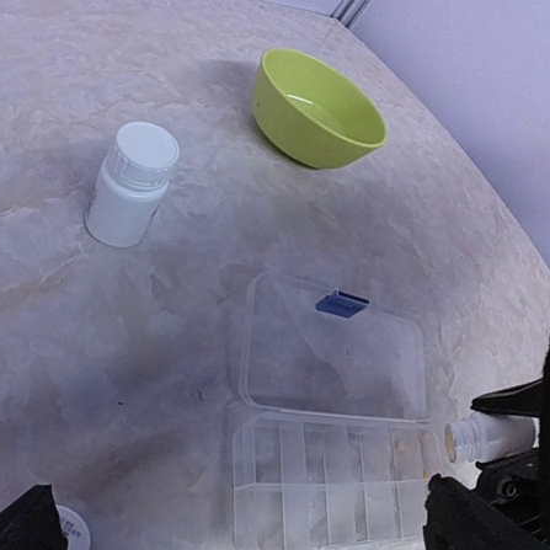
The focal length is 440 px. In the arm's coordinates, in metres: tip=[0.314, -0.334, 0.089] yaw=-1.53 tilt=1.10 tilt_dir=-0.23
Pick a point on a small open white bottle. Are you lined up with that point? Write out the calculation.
Small open white bottle: pixel (487, 436)
Where the gripper would land if it went straight down: (150, 524)
Gap right in the picture ≈ 0.156 m
Gap up in the picture ≈ 0.033 m
Picture right, in the arm's axes = (cos(yaw), sin(yaw)) = (cos(-1.53), sin(-1.53)) = (0.041, -0.999)
Picture up, in the arm's axes = (-sin(yaw), cos(yaw)) = (0.999, 0.041)
Move = gap right · picture right + gap up · picture up = 0.156 · (0.041, -0.999) + 0.033 · (0.999, 0.041) = (0.039, -0.154) m
Goal = tip + move = (0.314, -0.334) + (0.039, -0.154) = (0.353, -0.488) m
Distance to move = √(0.039² + (-0.154)²) = 0.159 m
Lined up (within 0.02 m)? 0.159 ≥ 0.02, so no
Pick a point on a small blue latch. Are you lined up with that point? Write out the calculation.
Small blue latch: pixel (342, 303)
Where the gripper would land if it went straight down: (150, 524)
Gap right in the picture ≈ 0.100 m
Gap up in the picture ≈ 0.121 m
Picture right, in the arm's axes = (cos(yaw), sin(yaw)) = (cos(-1.53), sin(-1.53)) = (0.041, -0.999)
Picture up, in the arm's axes = (-sin(yaw), cos(yaw)) = (0.999, 0.041)
Move = gap right · picture right + gap up · picture up = 0.100 · (0.041, -0.999) + 0.121 · (0.999, 0.041) = (0.125, -0.095) m
Goal = tip + move = (0.314, -0.334) + (0.125, -0.095) = (0.439, -0.429) m
Distance to move = √(0.125² + (-0.095)²) = 0.157 m
Lined up (within 0.02 m)? 0.157 ≥ 0.02, so no
